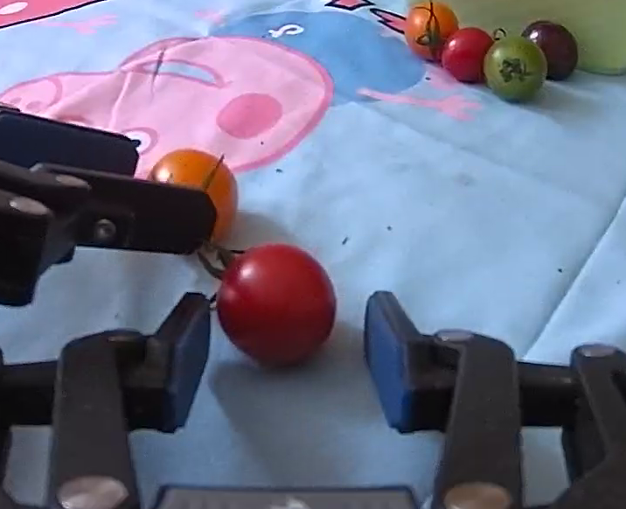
Q: Looking at this photo, is the red tomato located at (276, 303) or the surface at (421, 138) farther from where the picture was taken?
A: Between the red tomato located at (276, 303) and the surface at (421, 138), the more distant from the lens is the surface at (421, 138).
Q: Between the red tomato located at (276, 303) and the surface at (142, 203), what's the distance?
A: Measured point to point, the red tomato located at (276, 303) and the surface at (142, 203) are 0.04m apart.
Q: So how far away from us is the surface at (142, 203) in this picture?
A: The z-distance from the camera to the surface at (142, 203) is 0.15m.
Q: How far is the surface at (474, 101) from me, looking through this camera?
A: Measured from the camera, the surface at (474, 101) is 0.26m away.
Q: dist the surface at (421, 138) to the surface at (584, 211)?
A: The real-world distance between the surface at (421, 138) and the surface at (584, 211) is approximately 0.07m.
Q: So how far is the surface at (324, 157) from the surface at (352, 159)?
A: The direct distance between the surface at (324, 157) and the surface at (352, 159) works out to 0.01m.
Q: Let me check the distance from the surface at (474, 101) to the surface at (21, 220).
A: In the real scene, the surface at (474, 101) and the surface at (21, 220) are separated by 0.20m, point to point.
